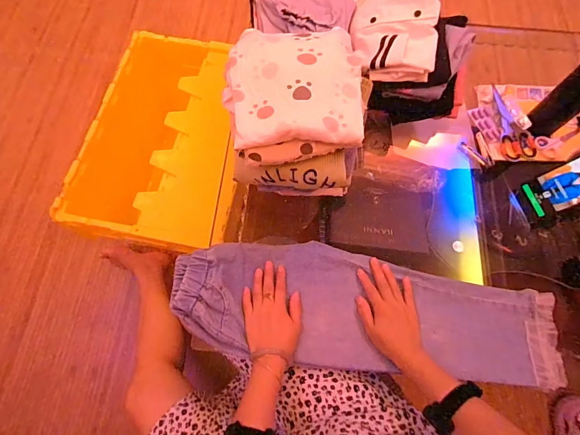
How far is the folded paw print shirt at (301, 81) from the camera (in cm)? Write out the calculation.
Endpoints: (223, 90), (361, 91)
Actual span ≈ 19.2 cm
Apparent span = √((361 - 223)² + (91 - 90)²) = 138 px
Focal length ≈ 340 px
Depth = focal length × actual span / apparent span = 340 × 19.2 / 138 = 47.3 cm
